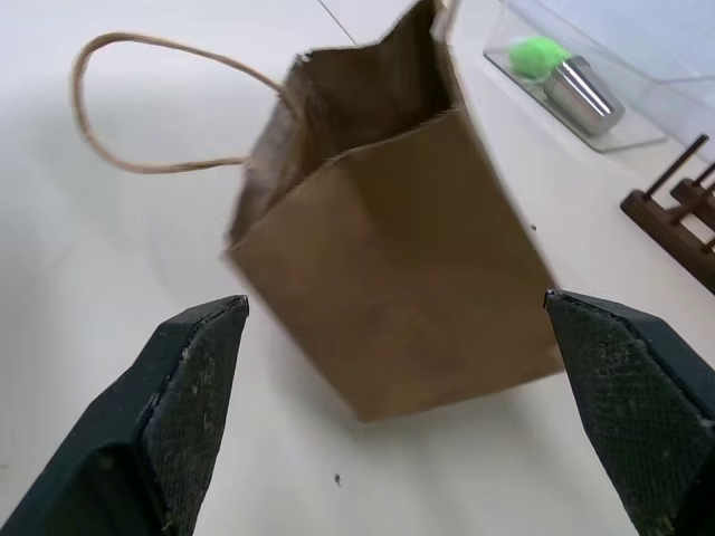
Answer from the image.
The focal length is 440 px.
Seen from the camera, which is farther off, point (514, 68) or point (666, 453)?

point (514, 68)

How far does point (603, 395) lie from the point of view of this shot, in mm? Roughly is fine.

80

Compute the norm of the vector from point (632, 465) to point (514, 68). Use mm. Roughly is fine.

618

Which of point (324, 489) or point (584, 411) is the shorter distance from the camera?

point (584, 411)

